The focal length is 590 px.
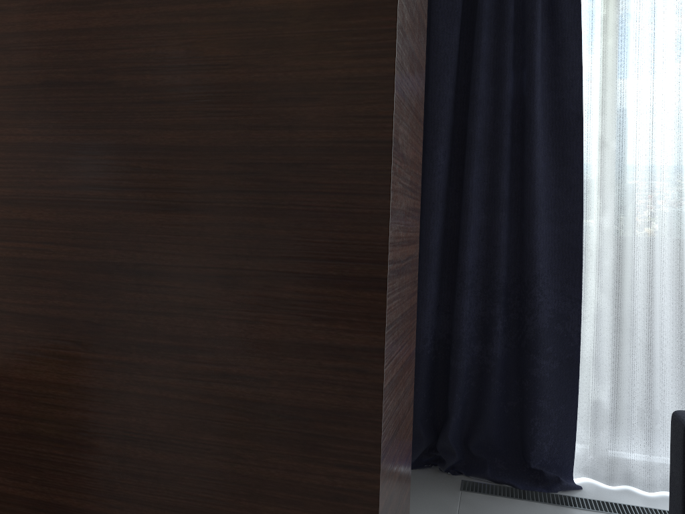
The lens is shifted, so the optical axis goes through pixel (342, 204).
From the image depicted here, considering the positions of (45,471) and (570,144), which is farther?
(570,144)

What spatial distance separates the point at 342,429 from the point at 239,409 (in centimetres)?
23

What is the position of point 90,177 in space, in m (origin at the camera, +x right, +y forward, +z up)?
(-0.59, 1.38, 0.06)

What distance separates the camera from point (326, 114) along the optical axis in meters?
1.24

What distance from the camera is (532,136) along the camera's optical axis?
2664 mm

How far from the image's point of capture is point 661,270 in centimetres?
262

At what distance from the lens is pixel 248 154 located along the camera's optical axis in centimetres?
128

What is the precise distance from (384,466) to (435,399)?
1.66 meters

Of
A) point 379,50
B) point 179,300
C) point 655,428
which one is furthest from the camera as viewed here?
point 655,428

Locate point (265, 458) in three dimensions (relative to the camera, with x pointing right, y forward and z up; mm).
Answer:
(-162, 1238, -533)

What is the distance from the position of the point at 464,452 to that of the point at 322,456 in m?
1.78

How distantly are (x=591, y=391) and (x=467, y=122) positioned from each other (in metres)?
1.35

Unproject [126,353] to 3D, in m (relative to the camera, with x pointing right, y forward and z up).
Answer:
(-0.49, 1.34, -0.34)

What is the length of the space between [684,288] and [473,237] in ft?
2.99

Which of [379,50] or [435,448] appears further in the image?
[435,448]

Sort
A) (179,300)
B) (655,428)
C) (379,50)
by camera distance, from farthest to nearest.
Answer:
(655,428), (179,300), (379,50)

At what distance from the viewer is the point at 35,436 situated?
4.56ft

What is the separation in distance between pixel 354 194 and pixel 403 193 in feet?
0.58

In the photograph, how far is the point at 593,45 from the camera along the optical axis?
106 inches

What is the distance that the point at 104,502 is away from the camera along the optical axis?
133cm

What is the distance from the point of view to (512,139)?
276 cm

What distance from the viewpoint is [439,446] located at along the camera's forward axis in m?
2.73

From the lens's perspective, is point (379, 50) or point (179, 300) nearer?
point (379, 50)
